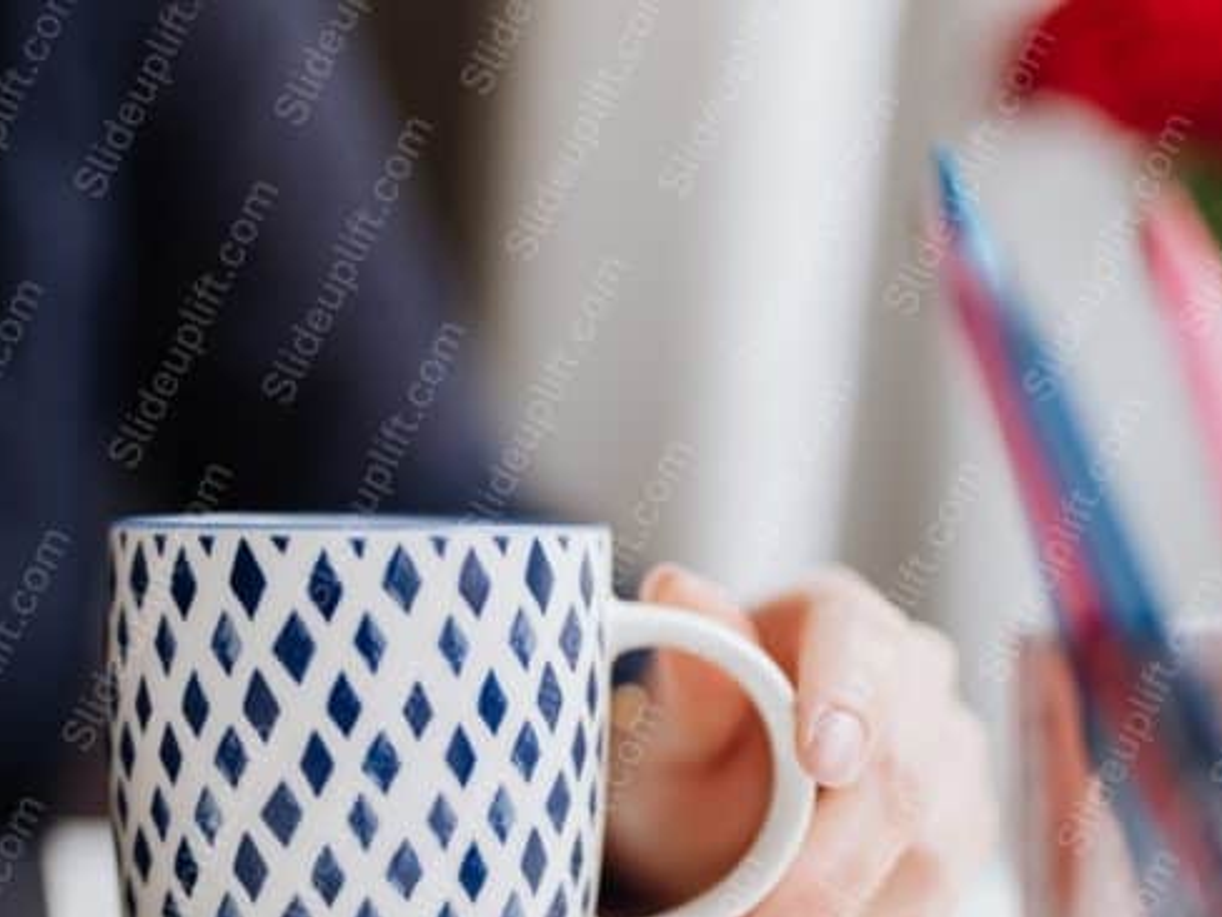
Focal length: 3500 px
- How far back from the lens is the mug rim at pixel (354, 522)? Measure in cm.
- 61.9 cm.
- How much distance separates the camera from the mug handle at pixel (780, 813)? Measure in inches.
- 24.0 in.
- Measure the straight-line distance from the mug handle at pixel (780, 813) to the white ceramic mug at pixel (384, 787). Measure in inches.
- 3.0 in.
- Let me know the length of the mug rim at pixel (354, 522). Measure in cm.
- 8.6 cm.
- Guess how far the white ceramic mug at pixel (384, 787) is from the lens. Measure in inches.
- 22.8 in.
